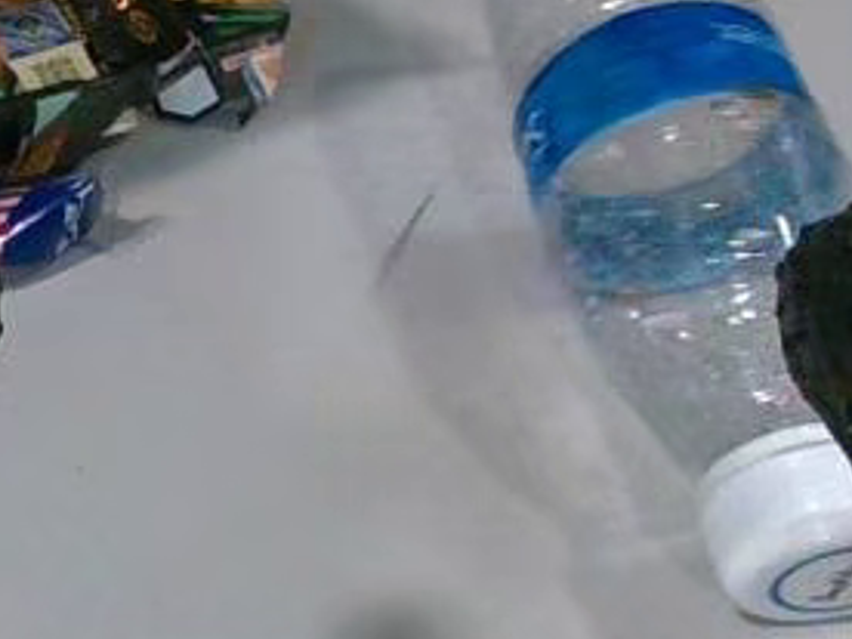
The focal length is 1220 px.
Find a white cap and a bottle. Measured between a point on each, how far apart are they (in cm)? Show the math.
White cap: pixel (785, 513), depth ≈ 16.0 cm
Bottle: pixel (680, 158), depth ≈ 20.2 cm
Gap across the image ≈ 4.6 cm
Depth gap = 20.2 - 16.0 = 4.2 cm
Total distance = sqrt(gap across the image^2 + depth gap^2) = sqrt(4.6^2 + 4.2^2) = 6.2 cm
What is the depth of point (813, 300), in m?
0.098
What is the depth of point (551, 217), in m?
0.221
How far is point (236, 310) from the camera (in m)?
0.237
